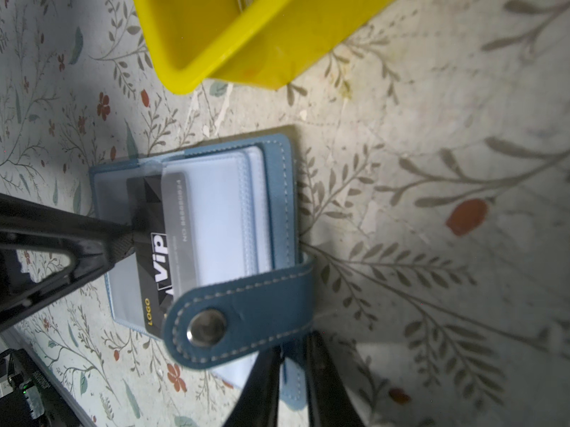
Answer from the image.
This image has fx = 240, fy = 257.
How far is the yellow tray near (254, 34) displaced sideways from the gripper fingers, in metres? Format: JSON Count right as positive.
Answer:
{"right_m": -0.009}
The yellow tray near (254, 34) relative to the end effector axis, up/down, as seen from the wrist camera, in metres? Format: JSON Positive means down.
Answer:
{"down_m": -0.096}
